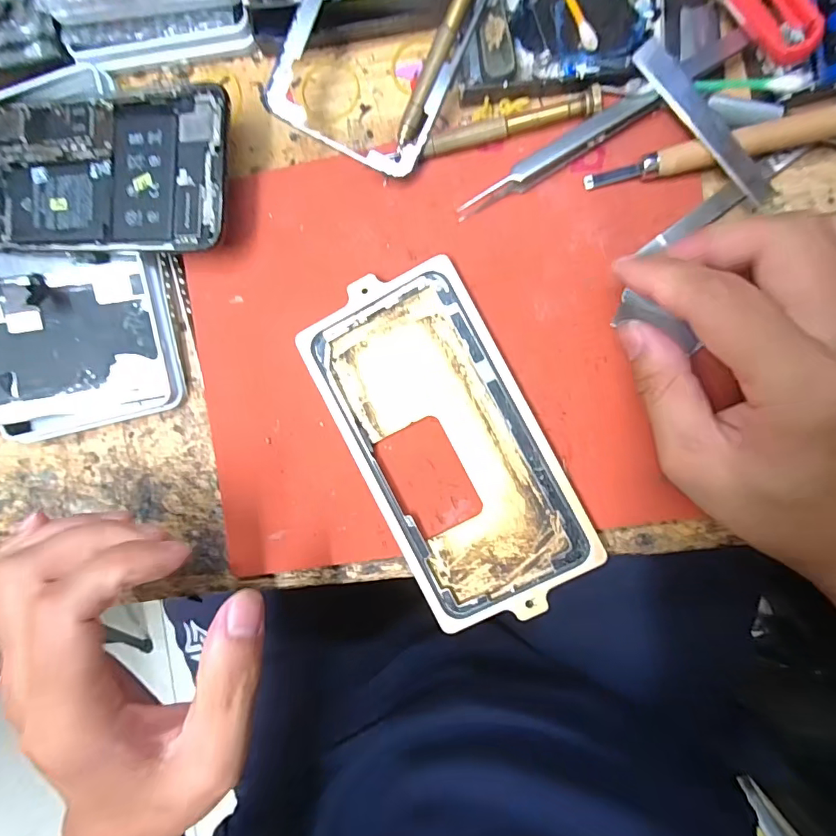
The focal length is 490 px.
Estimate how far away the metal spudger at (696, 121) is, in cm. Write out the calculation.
Edges: (641, 45), (771, 203)
True span parallel to the image plane ≈ 8.7 cm
Span in pixels = sqrt((771 - 641)^2 + (203 - 45)^2) = 205 px
Distance = focal length * true span / span in pixels = 490 * 8.7 / 205 = 20.8 cm
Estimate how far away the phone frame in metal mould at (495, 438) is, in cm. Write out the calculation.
Edges: (362, 276), (540, 614)
True span parallel to the image plane ≈ 18.5 cm
Span in pixels = sqrt((540 - 362)^2 + (614 - 276)^2) = 382 px
Distance = focal length * true span / span in pixels = 490 * 18.5 / 382 = 23.7 cm
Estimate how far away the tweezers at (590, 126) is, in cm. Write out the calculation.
Edges: (458, 214), (746, 38)
True span parallel to the image plane ≈ 15.3 cm
Span in pixels = sqrt((746 - 458)^2 + (214 - 38)^2) = 338 px
Distance = focal length * true span / span in pixels = 490 * 15.3 / 338 = 22.2 cm
